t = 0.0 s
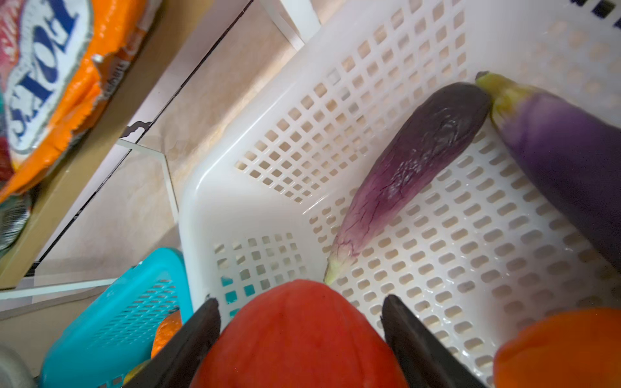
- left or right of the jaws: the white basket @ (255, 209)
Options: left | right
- left
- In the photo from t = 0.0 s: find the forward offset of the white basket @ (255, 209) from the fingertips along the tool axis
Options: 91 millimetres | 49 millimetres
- 91 millimetres
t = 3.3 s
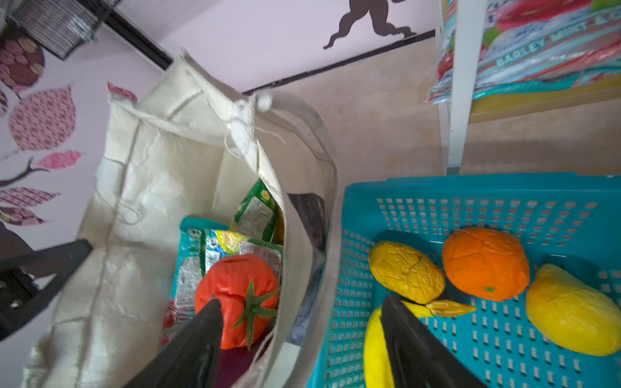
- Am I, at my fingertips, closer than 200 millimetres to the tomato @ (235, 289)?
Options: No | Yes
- Yes
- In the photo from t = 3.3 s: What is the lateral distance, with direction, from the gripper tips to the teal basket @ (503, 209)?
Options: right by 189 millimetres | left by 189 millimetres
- right by 189 millimetres
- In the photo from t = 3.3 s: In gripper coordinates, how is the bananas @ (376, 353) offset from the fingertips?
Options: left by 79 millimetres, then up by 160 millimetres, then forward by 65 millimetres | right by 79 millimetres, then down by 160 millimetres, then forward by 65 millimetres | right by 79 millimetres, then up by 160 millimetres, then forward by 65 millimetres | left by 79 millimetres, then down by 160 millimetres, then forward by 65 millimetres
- right by 79 millimetres, then down by 160 millimetres, then forward by 65 millimetres
